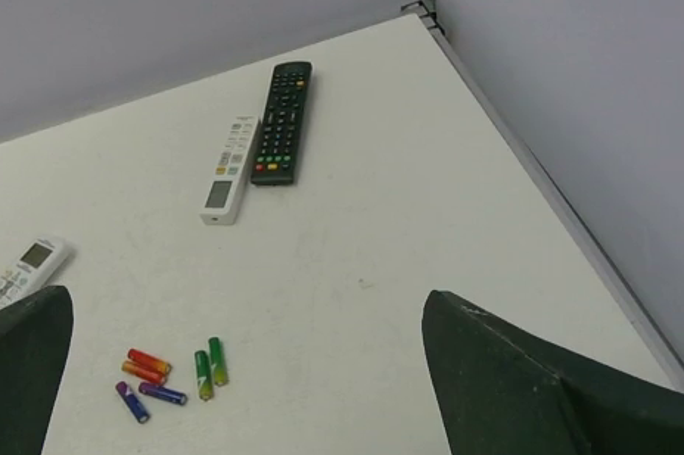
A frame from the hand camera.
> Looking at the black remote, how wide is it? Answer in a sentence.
The width of the black remote is 44 mm.
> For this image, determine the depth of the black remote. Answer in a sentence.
The black remote has a depth from the camera of 615 mm.
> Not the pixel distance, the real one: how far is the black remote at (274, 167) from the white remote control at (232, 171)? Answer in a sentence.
A string stretched from the black remote at (274, 167) to the white remote control at (232, 171) would measure 46 mm.
